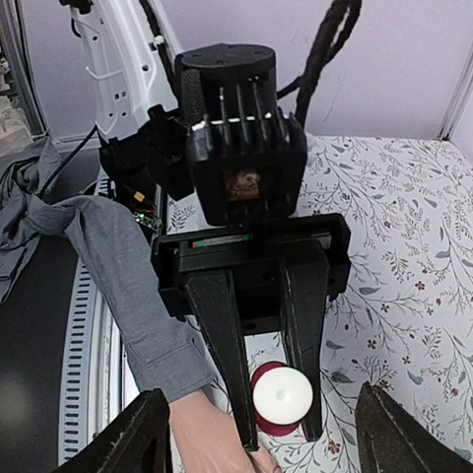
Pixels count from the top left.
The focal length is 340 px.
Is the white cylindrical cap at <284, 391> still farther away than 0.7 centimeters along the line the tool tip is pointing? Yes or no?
Yes
